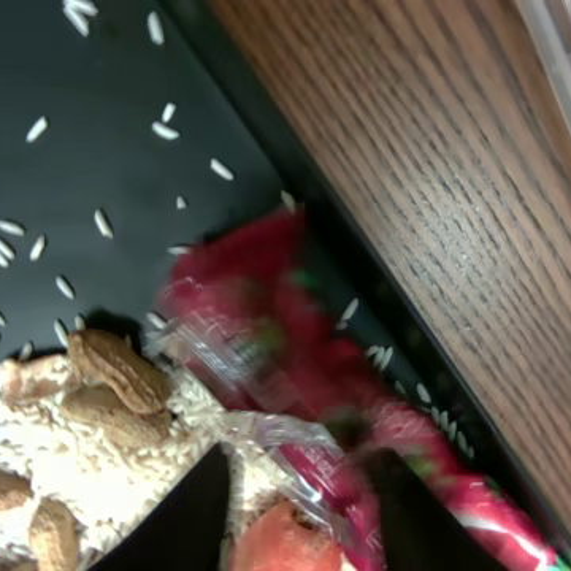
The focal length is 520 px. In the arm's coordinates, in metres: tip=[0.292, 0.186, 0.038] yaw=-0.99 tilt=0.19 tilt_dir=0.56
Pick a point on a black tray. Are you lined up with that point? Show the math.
Black tray: at (30, 70)
Going straight down, the gripper lands at: (301, 441)
Offset right in the image ≈ -0.062 m
Offset up in the image ≈ 0.074 m
Image right, in the arm's axes = (cos(yaw), sin(yaw)) = (cos(-0.99), sin(-0.99)) = (0.549, -0.836)
Image up, in the arm's axes = (-sin(yaw), cos(yaw)) = (0.836, 0.549)
Move = offset right * image right + offset up * image up = -0.062 * (0.549, -0.836) + 0.074 * (0.836, 0.549) = (0.028, 0.092) m
New position = tip + move = (0.292, 0.186) + (0.028, 0.092) = (0.320, 0.278) m
Distance to move = sqrt(0.028^2 + 0.092^2) = 0.096 m
Lined up (within 0.02 m)? 0.096 >= 0.02, so no
